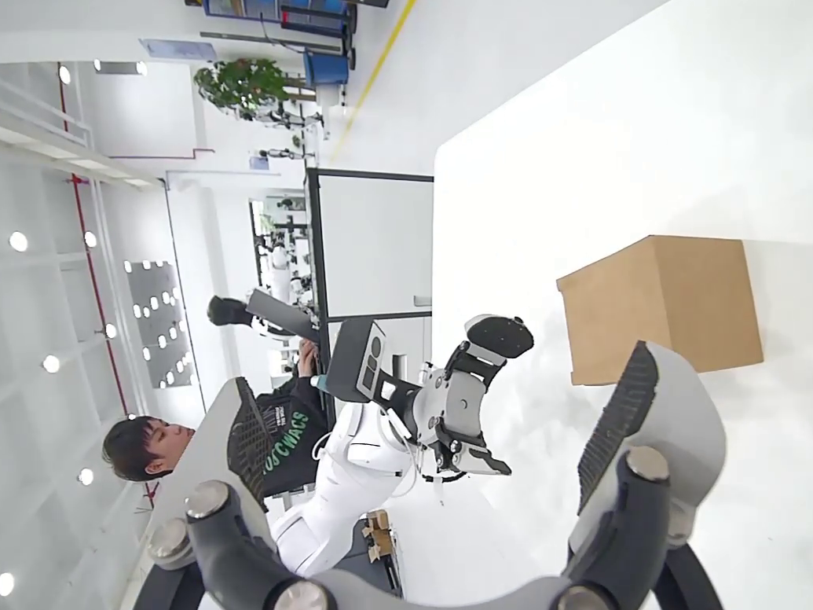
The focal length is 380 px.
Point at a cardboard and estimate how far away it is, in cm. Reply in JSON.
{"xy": [681, 294], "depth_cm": 21.0}
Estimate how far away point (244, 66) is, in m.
4.179
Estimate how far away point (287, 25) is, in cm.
388.0
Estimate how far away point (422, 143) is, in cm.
267.0
